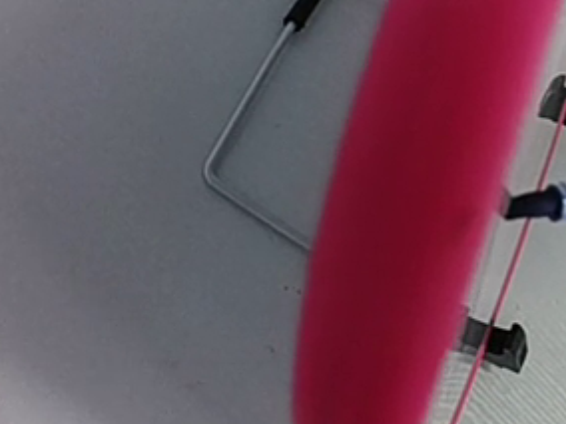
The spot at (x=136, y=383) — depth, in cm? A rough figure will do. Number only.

26

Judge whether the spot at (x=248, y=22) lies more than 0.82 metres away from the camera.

No

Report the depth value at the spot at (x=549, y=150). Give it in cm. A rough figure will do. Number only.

37

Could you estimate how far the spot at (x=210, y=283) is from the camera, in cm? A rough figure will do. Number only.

29

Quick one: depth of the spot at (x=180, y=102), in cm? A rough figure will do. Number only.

31

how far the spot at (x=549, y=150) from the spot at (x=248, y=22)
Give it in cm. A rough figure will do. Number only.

19

